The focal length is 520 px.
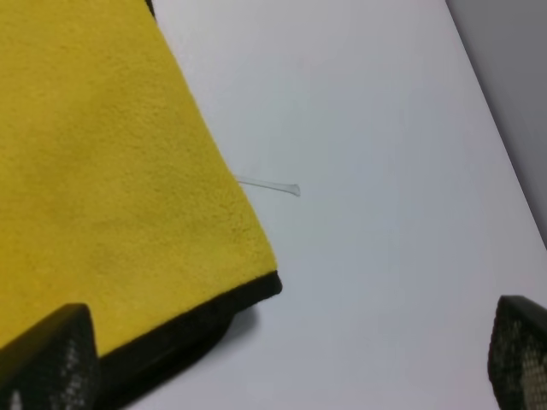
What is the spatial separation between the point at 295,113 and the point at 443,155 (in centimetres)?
11.6

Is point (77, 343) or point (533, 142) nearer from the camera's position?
point (77, 343)

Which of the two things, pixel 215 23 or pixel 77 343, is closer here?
pixel 77 343

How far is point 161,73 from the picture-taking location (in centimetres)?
22.2

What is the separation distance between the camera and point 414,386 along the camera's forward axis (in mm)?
279

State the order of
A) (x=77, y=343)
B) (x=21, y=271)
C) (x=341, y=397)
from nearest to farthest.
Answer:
(x=77, y=343), (x=21, y=271), (x=341, y=397)

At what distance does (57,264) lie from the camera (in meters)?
0.186

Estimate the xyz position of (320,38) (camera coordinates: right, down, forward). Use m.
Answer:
(0.026, -0.098, 0.306)

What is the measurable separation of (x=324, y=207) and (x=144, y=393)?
0.420ft

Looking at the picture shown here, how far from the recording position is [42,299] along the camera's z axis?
0.181 metres

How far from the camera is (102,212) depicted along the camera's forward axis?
19.8 cm

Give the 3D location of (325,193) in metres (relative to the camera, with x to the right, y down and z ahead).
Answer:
(0.027, -0.007, 0.279)

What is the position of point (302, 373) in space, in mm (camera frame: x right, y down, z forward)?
(12, 78, 244)

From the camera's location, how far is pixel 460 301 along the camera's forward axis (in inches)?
12.41

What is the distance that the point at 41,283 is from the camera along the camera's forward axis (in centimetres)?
18.2

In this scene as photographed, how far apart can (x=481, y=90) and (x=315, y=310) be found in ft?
0.771

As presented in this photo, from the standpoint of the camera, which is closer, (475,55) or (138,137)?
(138,137)

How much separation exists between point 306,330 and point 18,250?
0.132m

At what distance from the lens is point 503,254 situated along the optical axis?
0.350m

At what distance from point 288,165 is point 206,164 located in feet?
0.210

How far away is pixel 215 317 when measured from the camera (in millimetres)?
200

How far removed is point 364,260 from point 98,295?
0.481 ft

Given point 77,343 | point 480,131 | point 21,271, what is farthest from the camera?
point 480,131
